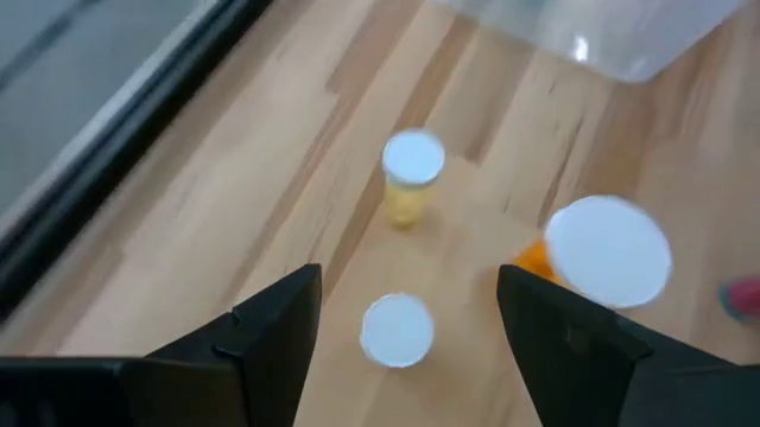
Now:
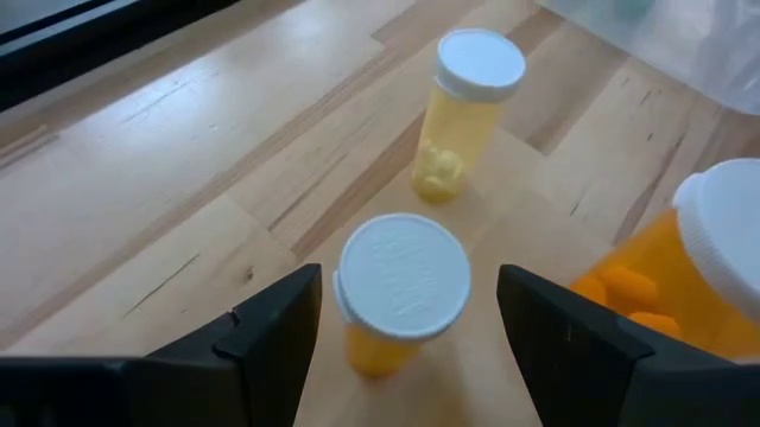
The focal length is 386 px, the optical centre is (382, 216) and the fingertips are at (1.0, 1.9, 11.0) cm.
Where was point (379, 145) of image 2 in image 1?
[355, 192]
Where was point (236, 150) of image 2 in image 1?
[256, 223]
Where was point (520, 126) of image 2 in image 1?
[458, 139]
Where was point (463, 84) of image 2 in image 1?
[404, 183]
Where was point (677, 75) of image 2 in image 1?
[575, 58]
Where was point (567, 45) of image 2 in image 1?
[483, 52]
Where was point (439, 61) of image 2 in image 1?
[386, 166]
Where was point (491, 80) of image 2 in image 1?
[422, 177]
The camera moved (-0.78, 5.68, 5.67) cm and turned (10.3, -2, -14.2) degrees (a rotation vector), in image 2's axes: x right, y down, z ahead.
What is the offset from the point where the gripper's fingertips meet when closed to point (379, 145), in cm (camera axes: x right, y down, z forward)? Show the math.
Match in image 1: (355, 192)
Lens distortion: small
Corrected for the turn = (355, 192) rotated by (-10.3, 2, 14.2) degrees = (366, 257)
Parallax in y = 257 − 145 = 112 px
Pixels from centre = 257 − 216 = 41 px
Depth = (focal length × move down − pixels from centre × move ahead) / parallax = (386 × 5.68 − 41 × 5.67) / 112 = (2192.48 − 232.47) / 112 = 1960.01 / 112 = 17.5 cm
Right of the camera = (x − centre x) × depth / focal length = (379 − 382) × 17.5 / 386 = -0.1 cm
Down from the camera = (y − centre y) × depth / focal length = (145 − 216) × 17.5 / 386 = -3.2 cm
From the fingertips = (right, down, depth) − fingertips = (-0.1, -3.2, 17.5) − (1.0, 1.9, 11.0) = (-1.1, -5.1, 6.5) cm
Is that point where the fingertips would close? no
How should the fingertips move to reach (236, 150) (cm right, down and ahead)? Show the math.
Match in image 1: (256, 223)
Lens distortion: small
Corrected for the turn = (256, 223) rotated by (-10.3, 2, 14.2) degrees = (263, 262)
Parallax in y = 262 − 150 = 112 px
Pixels from centre = 262 − 216 = 46 px
Depth = (focal length × move down − pixels from centre × move ahead) / parallax = (386 × 5.68 − 46 × 5.67) / 112 = (2192.48 − 260.82) / 112 = 1931.66 / 112 = 17.2 cm
Right of the camera = (x − centre x) × depth / focal length = (236 − 382) × 17.2 / 386 = -6.5 cm
Down from the camera = (y − centre y) × depth / focal length = (150 − 216) × 17.2 / 386 = -2.9 cm
From the fingertips = (right, down, depth) − fingertips = (-6.5, -2.9, 17.2) − (1.0, 1.9, 11.0) = (-7.5, -4.8, 6.2) cm
Is that point where the fingertips would close? no
